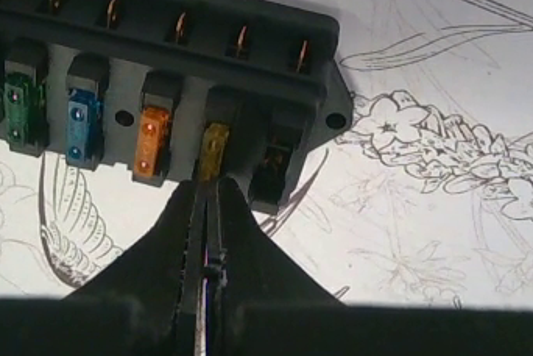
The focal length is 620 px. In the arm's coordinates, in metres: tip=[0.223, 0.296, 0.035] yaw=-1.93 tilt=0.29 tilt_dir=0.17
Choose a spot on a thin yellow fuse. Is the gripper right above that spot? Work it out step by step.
Thin yellow fuse: at (217, 133)
Going straight down, the gripper lands at: (213, 105)
Error right in the image ≈ 0.005 m
Error up in the image ≈ 0.017 m (measured in the arm's xy plane; from this camera angle, the point appears below the landing spot)
Image right, in the arm's axes = (cos(yaw), sin(yaw)) = (cos(-1.93), sin(-1.93)) = (-0.352, -0.936)
Image up, in the arm's axes = (-sin(yaw), cos(yaw)) = (0.936, -0.352)
Move = error right × image right + error up × image up = 0.005 × (-0.352, -0.936) + 0.017 × (0.936, -0.352) = (0.014, -0.011) m
Goal = tip + move = (0.223, 0.296) + (0.014, -0.011) = (0.237, 0.285) m
Length of the move = √(0.014² + (-0.011)²) = 0.018 m
Lined up (within 0.02 m)? 0.018 < 0.02, so yes
